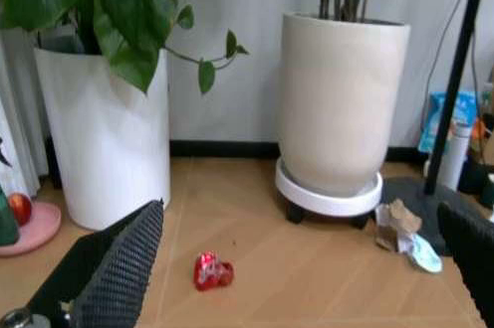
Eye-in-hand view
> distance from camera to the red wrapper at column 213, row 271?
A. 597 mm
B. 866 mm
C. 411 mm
B. 866 mm
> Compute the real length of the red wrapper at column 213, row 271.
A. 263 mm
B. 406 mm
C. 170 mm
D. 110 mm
D. 110 mm
